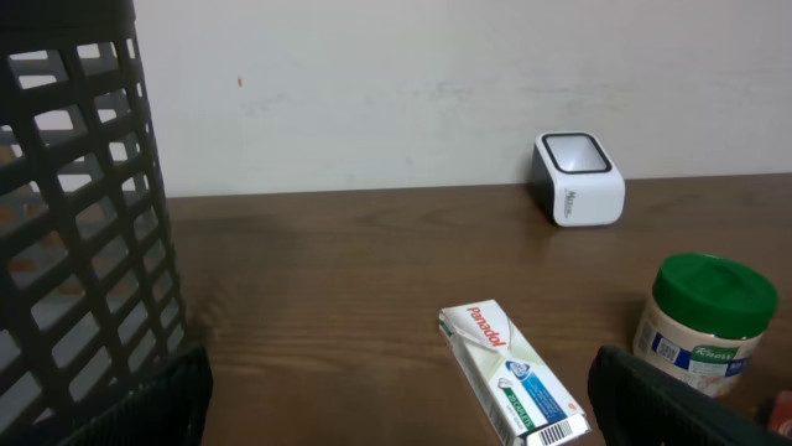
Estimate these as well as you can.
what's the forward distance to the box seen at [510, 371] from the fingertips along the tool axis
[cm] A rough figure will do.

14 cm from the fingertips.

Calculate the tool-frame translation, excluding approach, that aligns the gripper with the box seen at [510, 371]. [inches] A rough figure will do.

You'd move 3 in to the right and 6 in down.

